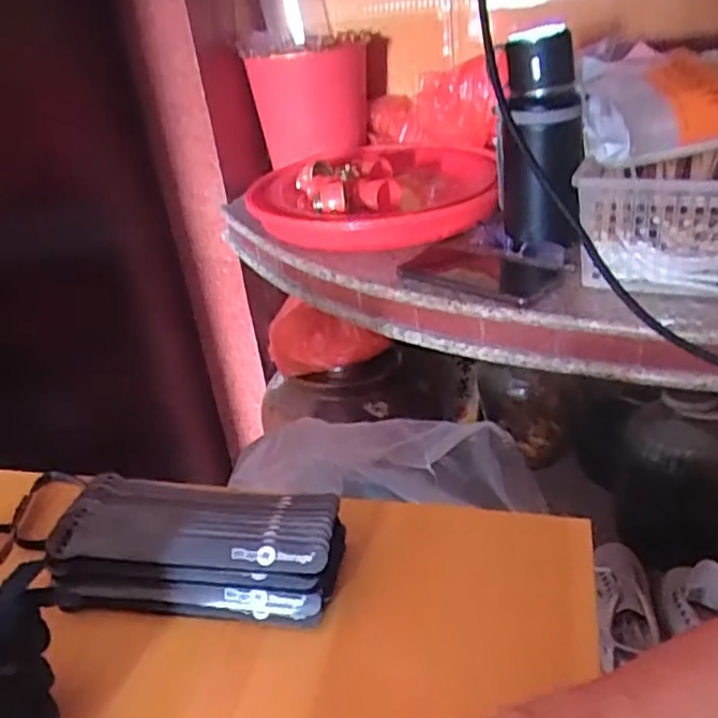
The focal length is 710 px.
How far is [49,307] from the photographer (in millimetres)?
1335

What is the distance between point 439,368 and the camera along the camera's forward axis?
110.3 cm

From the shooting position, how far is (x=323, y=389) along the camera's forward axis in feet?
3.50

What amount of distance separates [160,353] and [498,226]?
89.3 centimetres

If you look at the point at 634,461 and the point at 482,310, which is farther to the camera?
the point at 634,461

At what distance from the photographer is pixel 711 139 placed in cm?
69.7

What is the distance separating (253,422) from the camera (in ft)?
4.48

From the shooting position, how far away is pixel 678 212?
0.62 metres

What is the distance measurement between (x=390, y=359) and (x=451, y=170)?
0.951 feet

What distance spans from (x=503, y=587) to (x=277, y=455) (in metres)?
0.23

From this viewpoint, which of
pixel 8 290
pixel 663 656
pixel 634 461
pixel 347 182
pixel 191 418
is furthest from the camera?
pixel 191 418

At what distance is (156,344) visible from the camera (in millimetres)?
1456

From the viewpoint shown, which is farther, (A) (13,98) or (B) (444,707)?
(A) (13,98)

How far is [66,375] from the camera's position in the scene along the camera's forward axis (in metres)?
1.48

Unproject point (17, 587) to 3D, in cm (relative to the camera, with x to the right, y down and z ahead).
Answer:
(-18.5, 12.4, 38.4)

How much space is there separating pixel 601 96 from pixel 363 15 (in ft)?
2.02

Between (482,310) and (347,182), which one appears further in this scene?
(347,182)

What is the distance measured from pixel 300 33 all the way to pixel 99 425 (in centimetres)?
93.5

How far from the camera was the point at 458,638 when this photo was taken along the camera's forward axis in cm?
50.1

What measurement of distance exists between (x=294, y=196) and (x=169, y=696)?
716mm

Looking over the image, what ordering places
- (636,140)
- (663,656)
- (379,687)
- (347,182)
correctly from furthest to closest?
(347,182) → (636,140) → (379,687) → (663,656)

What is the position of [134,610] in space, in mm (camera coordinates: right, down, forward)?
(-163, 182, 515)

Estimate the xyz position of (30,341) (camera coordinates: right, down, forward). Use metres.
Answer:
(-0.648, -0.035, 1.399)
